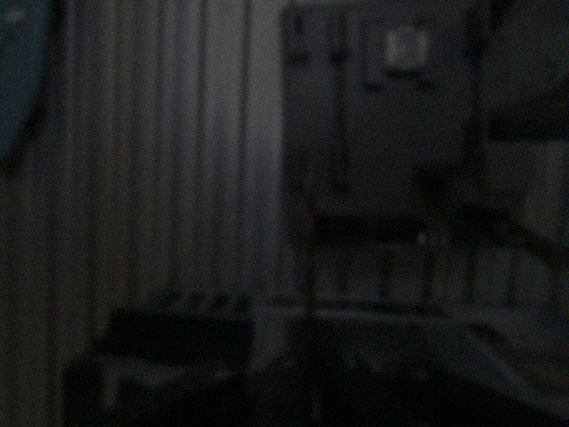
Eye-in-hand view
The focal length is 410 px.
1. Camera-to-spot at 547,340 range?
Around 33.6 centimetres.
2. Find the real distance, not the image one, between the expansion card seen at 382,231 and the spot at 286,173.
Around 10.9 centimetres.
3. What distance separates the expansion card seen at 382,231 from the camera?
Around 29.8 centimetres.
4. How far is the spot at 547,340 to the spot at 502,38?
Around 24.4 centimetres.
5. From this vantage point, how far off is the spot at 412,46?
Around 33.9 centimetres.
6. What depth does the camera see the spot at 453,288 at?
Around 37.9 centimetres.
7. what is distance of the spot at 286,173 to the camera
Around 36.6 centimetres.
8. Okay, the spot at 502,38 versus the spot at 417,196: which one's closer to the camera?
The spot at 502,38.
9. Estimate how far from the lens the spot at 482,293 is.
Around 37.8 centimetres.
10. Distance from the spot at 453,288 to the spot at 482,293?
Around 2.7 centimetres.
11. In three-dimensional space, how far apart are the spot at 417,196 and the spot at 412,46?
Around 12.8 centimetres.
